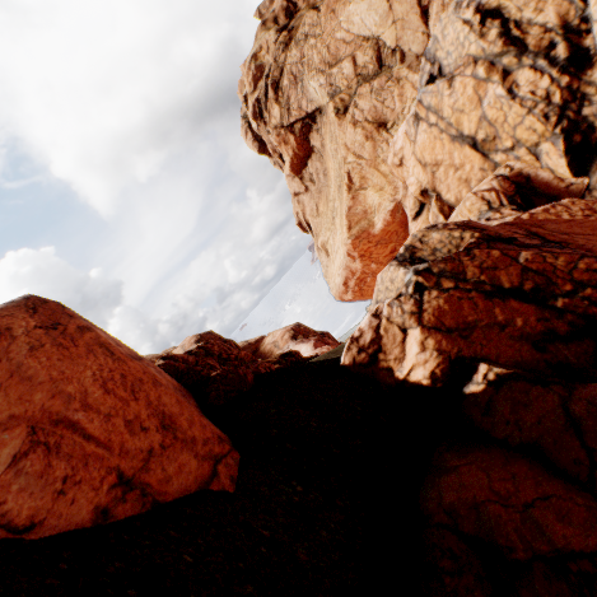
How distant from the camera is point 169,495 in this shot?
21.0 feet

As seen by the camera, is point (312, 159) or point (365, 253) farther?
point (312, 159)

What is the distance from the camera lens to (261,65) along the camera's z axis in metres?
35.6

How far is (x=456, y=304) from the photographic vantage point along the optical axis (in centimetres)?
896

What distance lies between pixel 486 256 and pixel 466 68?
10.6m

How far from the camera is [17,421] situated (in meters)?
6.05

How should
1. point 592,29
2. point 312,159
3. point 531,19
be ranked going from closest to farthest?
point 592,29 → point 531,19 → point 312,159

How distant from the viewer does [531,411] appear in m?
6.84

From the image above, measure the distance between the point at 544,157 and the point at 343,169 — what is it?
53.5ft

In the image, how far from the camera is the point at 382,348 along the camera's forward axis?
30.6ft

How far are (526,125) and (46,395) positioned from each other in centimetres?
1644

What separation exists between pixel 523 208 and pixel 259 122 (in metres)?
28.9

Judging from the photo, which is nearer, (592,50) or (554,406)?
(554,406)

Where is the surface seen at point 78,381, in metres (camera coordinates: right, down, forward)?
(-3.49, 1.32, 6.55)

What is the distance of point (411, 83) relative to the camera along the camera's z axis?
25.5 metres

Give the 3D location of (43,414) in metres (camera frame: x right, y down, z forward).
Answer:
(-3.77, 1.72, 6.12)

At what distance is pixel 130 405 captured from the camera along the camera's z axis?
6696 millimetres

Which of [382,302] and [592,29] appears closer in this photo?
[382,302]

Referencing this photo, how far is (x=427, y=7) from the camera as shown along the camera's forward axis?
25535 millimetres

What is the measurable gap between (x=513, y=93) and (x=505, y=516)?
14.6 metres

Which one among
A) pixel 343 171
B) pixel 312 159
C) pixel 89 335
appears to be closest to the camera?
pixel 89 335

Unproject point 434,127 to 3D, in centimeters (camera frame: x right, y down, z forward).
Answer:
(612, -761, 1815)

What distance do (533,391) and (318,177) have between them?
100 feet
